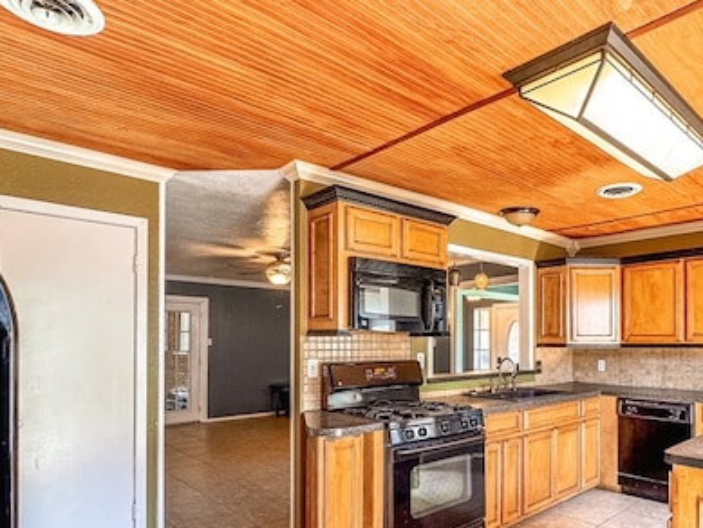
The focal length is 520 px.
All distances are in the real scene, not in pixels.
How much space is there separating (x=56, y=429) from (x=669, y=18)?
11.2 ft

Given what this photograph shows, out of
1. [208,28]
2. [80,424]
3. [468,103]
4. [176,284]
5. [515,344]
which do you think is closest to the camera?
[208,28]

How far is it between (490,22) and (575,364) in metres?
4.08

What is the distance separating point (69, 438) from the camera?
10.0 ft

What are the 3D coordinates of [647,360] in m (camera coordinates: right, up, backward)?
(2.77, -0.90, -4.43)

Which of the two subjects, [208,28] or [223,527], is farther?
[223,527]

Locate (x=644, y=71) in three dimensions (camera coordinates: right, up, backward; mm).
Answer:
(1118, 732, -1884)

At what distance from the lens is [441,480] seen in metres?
2.79

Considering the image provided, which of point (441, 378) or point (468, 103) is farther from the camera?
point (441, 378)

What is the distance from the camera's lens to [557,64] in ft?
6.19

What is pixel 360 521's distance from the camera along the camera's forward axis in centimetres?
262

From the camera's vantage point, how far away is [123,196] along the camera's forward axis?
3.37m

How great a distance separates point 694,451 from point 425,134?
1895 millimetres

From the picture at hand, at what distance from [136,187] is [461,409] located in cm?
238

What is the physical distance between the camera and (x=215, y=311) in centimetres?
881

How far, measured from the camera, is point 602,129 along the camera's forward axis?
2.02 metres

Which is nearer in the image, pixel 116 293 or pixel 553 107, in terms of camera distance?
pixel 553 107

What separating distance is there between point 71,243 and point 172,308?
549 centimetres

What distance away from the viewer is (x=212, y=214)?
16.0 feet

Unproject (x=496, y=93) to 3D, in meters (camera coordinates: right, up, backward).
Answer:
(0.63, 0.73, -2.21)

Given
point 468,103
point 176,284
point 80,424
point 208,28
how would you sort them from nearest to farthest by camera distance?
1. point 208,28
2. point 468,103
3. point 80,424
4. point 176,284

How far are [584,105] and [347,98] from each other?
3.29 ft

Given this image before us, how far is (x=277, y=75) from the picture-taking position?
2.21 meters
